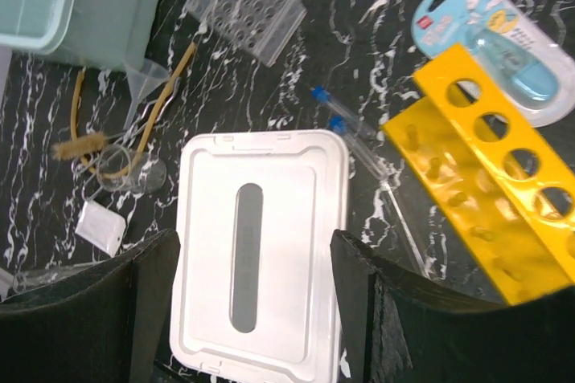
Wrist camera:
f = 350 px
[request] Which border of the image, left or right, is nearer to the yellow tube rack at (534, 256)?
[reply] Right
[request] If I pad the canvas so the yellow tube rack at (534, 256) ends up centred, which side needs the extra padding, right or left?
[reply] Right
